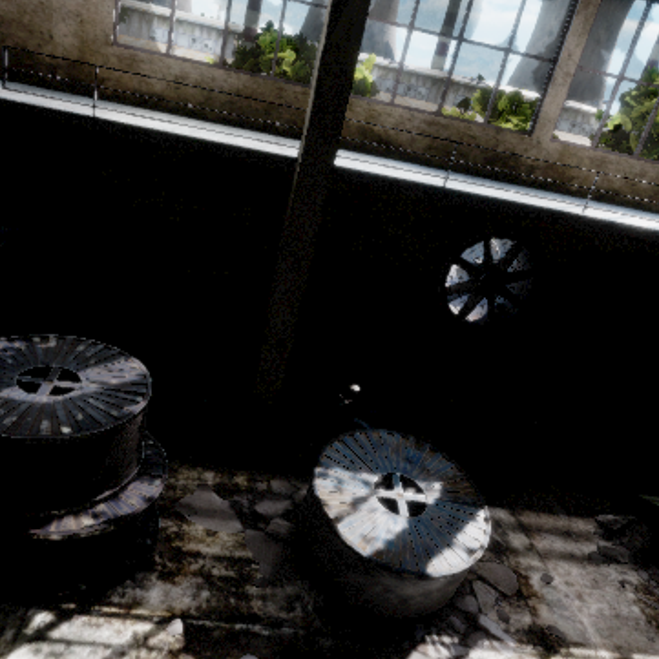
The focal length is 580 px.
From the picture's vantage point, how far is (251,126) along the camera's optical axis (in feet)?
34.9

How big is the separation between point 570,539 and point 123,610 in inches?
243

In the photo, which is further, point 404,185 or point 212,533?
point 404,185

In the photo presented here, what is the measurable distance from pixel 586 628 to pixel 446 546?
222 centimetres

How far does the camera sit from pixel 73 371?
614cm

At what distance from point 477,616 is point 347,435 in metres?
2.49

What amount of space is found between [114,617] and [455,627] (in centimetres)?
364

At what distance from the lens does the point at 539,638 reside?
6743 millimetres

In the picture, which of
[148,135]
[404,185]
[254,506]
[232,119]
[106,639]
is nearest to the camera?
[106,639]

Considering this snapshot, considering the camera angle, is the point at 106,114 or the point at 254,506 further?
the point at 106,114

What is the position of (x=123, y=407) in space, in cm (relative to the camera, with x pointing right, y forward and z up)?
(-210, 573, -79)

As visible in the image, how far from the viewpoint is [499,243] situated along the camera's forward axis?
66.1 feet

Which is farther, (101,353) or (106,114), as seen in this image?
(106,114)

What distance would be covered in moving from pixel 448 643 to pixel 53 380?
5030 mm

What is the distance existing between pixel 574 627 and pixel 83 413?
605 cm

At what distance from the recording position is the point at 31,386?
6.08 meters

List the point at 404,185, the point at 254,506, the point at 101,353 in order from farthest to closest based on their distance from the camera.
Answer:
the point at 404,185 > the point at 254,506 > the point at 101,353

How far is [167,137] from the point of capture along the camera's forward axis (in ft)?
27.2

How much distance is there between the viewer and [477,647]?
640 cm

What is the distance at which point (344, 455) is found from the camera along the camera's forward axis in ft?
23.2

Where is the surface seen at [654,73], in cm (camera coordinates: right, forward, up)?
(1473, 2814, 1175)

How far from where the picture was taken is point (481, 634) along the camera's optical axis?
21.5 ft

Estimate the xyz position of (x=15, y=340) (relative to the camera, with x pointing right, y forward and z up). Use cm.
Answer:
(-361, 640, -12)
